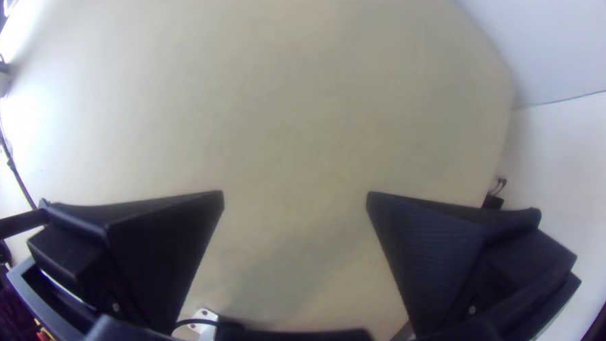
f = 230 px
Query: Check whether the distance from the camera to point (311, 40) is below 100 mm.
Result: No.
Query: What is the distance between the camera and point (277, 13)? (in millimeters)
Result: About 241 mm.
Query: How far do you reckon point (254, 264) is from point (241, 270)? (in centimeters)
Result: About 1.9 cm.
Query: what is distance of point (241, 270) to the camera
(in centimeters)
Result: About 26.2 cm.
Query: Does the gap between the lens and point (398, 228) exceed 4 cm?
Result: Yes.
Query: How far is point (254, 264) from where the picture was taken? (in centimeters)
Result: About 26.4 cm.
